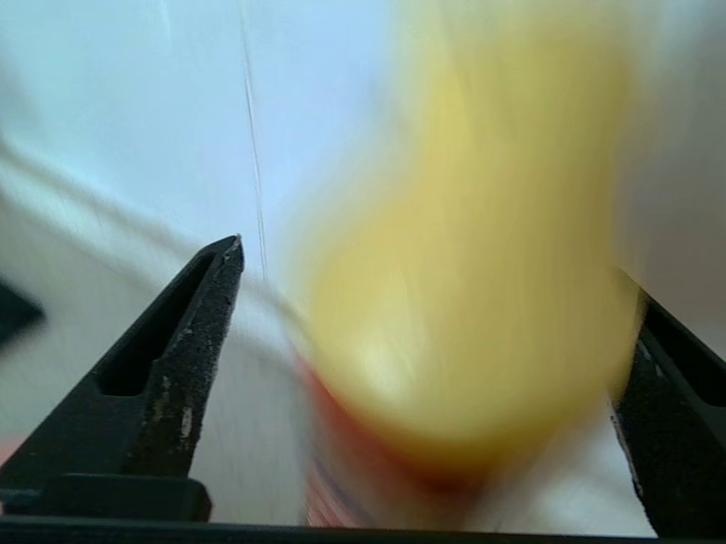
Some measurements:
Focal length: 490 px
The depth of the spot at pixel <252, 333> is 31 cm.
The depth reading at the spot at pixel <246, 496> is 23 cm.
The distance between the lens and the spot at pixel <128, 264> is 34 cm.
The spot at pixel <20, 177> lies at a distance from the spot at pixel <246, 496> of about 33 cm.
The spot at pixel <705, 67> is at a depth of 14 cm.
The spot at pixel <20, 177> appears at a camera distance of 39 cm.
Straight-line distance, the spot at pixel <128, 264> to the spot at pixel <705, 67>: 34 cm.
